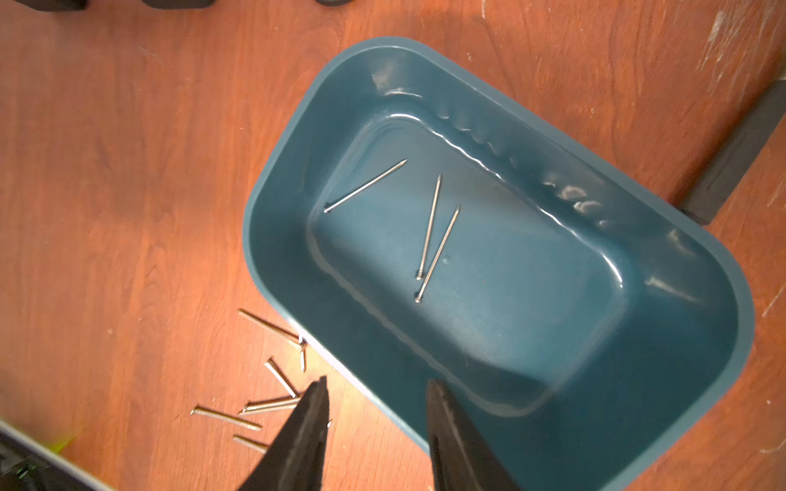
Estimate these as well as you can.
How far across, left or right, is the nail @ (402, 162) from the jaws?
Right by 13 mm
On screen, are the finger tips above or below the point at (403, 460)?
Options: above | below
above
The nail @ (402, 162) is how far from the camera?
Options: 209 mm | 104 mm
209 mm
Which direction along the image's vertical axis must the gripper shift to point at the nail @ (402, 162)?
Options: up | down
up
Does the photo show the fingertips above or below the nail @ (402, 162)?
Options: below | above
below
